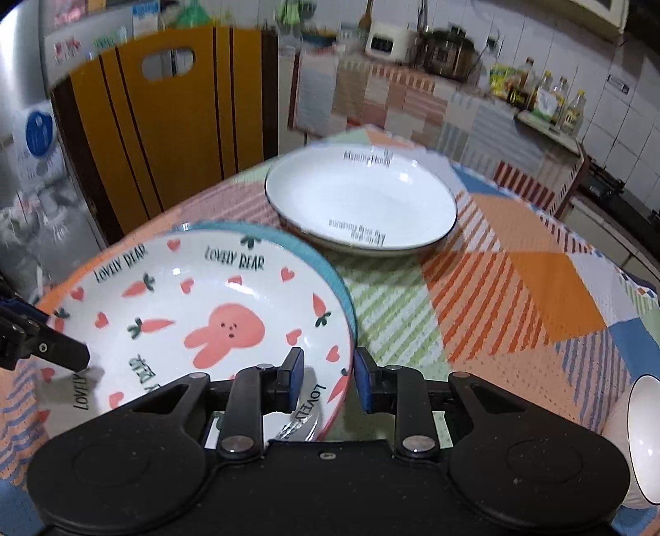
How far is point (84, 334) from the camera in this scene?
0.512 feet

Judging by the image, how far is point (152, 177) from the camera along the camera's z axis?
442mm

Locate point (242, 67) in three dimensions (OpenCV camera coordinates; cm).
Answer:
(-14.7, -38.8, 43.3)

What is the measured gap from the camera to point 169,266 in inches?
8.21

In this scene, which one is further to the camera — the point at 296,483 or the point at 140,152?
the point at 140,152

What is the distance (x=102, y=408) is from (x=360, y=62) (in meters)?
1.413

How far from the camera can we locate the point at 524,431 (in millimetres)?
54

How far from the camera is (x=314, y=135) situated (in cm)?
145.1

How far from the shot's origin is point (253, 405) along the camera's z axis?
0.241 ft

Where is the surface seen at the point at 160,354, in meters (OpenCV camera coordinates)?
(-0.102, 0.042, 0.168)

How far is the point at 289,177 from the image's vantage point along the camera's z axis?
1.073 ft

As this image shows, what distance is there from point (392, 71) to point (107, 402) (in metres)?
1.338

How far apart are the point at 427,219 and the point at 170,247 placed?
24.4cm

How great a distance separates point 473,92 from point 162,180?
1.185m

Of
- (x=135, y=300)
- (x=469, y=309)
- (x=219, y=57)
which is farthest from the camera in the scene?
(x=219, y=57)

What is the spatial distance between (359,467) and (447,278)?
0.250 meters

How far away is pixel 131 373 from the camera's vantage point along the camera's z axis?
0.155 m

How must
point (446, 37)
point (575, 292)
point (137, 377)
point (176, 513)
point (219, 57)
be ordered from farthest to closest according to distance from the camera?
point (446, 37) > point (219, 57) > point (575, 292) > point (137, 377) > point (176, 513)

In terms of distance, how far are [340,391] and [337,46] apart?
5.474 ft

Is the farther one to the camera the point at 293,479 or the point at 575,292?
the point at 575,292

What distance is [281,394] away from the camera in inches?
3.69

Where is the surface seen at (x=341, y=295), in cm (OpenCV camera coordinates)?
(0.9, 0.5, 17.8)

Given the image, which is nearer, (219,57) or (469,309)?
(469,309)
